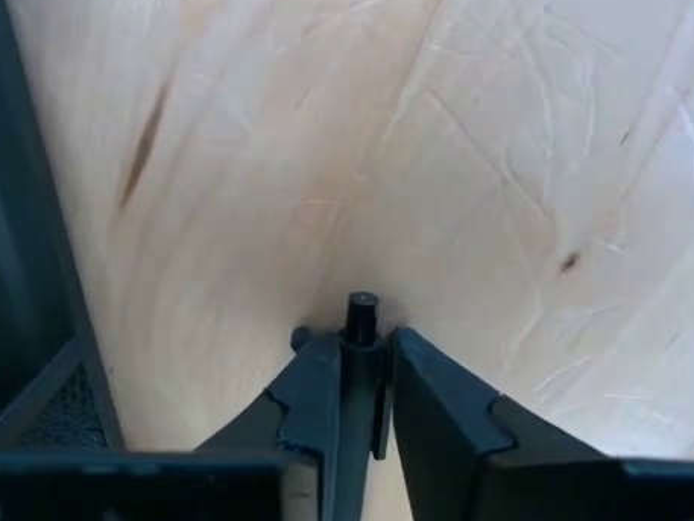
Camera distance of pixel 378,453?
107 mm
Compute the depth of pixel 286,230 in camera coordinates.
91 mm
Straight-line distance, pixel 286,230 to pixel 117,145?
34 mm
How much distance separates the camera from pixel 413,310?
97 mm
From where this photo was taken, how far away is pixel 216,310?
97 mm
